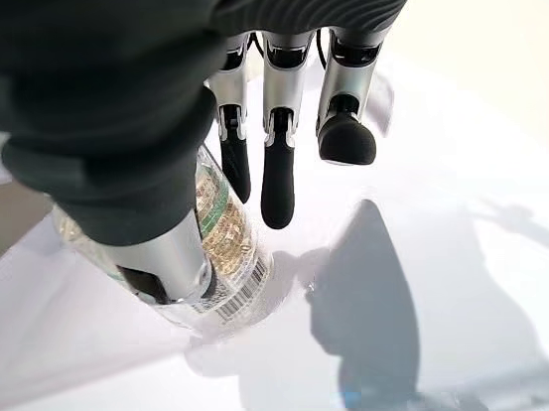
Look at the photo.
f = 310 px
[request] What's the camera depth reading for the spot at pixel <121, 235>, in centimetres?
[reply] 6.2 cm, roughly.
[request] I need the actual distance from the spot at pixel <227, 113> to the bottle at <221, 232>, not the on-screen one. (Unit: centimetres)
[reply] They're about 5.4 cm apart.
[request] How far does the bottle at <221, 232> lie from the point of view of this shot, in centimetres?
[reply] Roughly 10.7 cm from the viewpoint.
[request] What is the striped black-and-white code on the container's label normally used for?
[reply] Scanning to identify the product
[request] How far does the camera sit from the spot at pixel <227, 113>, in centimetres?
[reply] About 13.0 cm.
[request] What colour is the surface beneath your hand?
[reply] White
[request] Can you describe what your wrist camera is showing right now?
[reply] My robotic hand reaches down from the top of the view, with its thumb in front of a clear container that has a printed label and a barcode. The container is on a bright white surface. Strong light casts dark shadows across the surface to the right.
